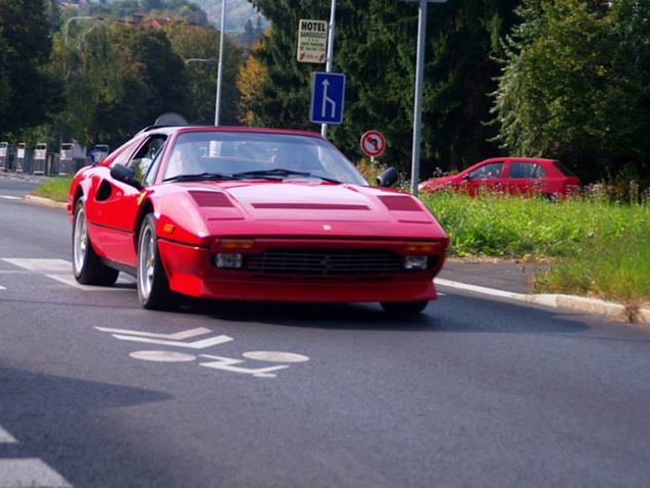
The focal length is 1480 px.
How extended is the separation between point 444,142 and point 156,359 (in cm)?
4232

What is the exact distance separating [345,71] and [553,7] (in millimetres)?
17974

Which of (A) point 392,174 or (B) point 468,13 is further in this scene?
(B) point 468,13

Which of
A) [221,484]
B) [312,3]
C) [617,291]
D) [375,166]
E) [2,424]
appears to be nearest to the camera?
[221,484]

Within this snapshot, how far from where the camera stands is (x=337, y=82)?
25.9 m

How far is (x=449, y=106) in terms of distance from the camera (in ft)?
162

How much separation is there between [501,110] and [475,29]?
8099 millimetres

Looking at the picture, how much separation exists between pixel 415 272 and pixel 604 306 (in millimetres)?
2385

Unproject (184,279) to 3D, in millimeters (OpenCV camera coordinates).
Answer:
(-984, 246, 10309)

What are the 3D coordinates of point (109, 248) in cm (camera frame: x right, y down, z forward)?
(-178, 4, 1218)

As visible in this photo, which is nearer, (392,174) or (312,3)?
(392,174)

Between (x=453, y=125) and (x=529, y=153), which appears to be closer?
(x=529, y=153)

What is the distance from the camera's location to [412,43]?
169 feet

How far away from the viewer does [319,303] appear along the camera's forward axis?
12.0 m

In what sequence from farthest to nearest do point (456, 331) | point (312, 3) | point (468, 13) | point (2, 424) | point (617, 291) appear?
point (312, 3) → point (468, 13) → point (617, 291) → point (456, 331) → point (2, 424)

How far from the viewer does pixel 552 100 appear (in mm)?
39175

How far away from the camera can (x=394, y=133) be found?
52.0m

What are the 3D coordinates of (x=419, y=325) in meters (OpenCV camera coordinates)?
(0.68, 0.58, 10.59)

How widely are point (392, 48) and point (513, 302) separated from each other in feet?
134

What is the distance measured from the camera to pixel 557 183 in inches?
1304

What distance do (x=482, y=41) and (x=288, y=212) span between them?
40695mm

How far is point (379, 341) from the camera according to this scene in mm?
9493

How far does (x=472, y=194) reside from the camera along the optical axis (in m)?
32.2
